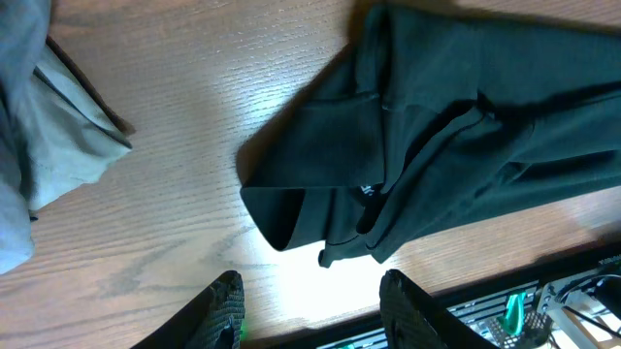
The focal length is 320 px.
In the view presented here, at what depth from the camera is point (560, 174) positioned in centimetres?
30.7

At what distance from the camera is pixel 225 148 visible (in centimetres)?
25.2

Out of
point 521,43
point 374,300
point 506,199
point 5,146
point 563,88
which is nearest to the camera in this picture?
point 5,146

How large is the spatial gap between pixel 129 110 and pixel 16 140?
64mm

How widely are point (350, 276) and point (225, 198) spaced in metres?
0.176

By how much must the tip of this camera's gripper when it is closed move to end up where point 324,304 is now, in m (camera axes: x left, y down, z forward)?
(-0.015, 0.123, 0.284)

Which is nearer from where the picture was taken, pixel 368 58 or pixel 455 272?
pixel 368 58

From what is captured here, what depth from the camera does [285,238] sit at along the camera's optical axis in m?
0.266

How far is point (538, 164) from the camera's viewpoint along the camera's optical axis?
30.5cm

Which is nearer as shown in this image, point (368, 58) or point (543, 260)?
point (368, 58)

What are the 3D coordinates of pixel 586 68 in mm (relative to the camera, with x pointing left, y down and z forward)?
(-226, -88, 258)

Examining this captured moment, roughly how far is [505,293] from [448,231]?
14.3 centimetres

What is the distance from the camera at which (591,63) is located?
0.841ft

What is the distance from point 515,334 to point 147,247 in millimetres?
481

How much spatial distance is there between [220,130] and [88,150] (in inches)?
3.43

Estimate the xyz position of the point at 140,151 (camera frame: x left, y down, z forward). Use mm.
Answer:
(132, -18, 240)

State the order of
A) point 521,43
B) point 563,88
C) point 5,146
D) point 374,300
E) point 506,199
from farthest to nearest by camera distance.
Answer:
point 374,300
point 506,199
point 563,88
point 521,43
point 5,146

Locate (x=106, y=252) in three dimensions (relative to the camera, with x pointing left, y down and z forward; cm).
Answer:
(18.7, 7.0, 28.3)

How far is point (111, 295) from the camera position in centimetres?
31.1

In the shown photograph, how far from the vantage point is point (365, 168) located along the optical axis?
0.224m

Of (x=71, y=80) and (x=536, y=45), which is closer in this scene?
(x=71, y=80)

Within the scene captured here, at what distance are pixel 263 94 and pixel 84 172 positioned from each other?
0.437 ft

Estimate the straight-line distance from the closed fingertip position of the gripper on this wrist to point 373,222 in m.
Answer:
0.142

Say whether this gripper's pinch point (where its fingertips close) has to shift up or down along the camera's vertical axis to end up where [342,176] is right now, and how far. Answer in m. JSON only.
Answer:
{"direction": "up", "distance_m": 0.032}

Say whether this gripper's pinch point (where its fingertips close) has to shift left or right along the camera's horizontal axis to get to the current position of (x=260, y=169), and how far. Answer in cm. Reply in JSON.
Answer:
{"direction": "left", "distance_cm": 3.9}

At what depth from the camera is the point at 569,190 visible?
32.6 centimetres

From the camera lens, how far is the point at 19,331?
31.3cm
